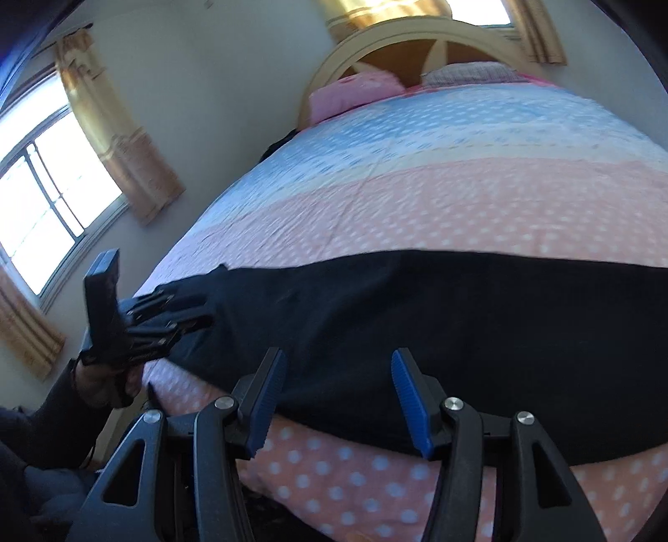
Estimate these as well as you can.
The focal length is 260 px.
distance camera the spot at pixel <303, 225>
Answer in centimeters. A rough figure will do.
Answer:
39
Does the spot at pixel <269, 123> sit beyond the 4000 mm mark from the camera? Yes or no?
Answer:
no
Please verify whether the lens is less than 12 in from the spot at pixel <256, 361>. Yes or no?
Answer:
yes
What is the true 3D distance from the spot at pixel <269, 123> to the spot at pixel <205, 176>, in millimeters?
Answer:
773
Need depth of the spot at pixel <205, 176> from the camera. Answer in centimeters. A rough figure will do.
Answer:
163
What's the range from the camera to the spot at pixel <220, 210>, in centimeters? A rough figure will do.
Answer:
76
